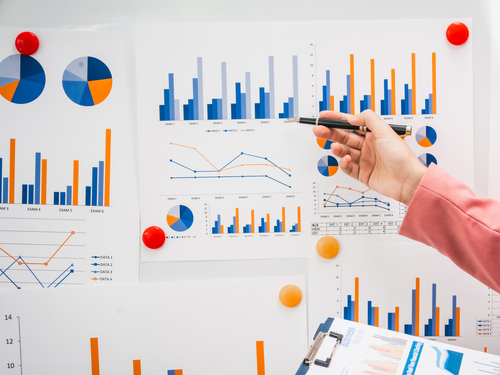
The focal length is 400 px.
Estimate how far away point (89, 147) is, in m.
0.51
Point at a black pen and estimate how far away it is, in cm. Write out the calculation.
Pixel: (347, 125)
Opposite edges: (288, 118), (410, 131)
Size in the image = √((410 - 288)² + (131 - 118)²) = 123 px
Physical size ≈ 14.3 cm
Distance from the camera = focal length × physical size / size in the image = 400 × 14.3 / 123 = 46.5 cm
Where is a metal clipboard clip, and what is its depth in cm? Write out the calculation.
Pixel: (318, 345)
Opposite edges: (307, 365), (336, 333)
Size in the image = √((336 - 307)² + (365 - 333)²) = 43 px
Physical size ≈ 4.7 cm
Distance from the camera = focal length × physical size / size in the image = 400 × 4.7 / 43 = 43.7 cm
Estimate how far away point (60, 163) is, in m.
0.51
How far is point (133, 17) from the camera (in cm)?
50.5
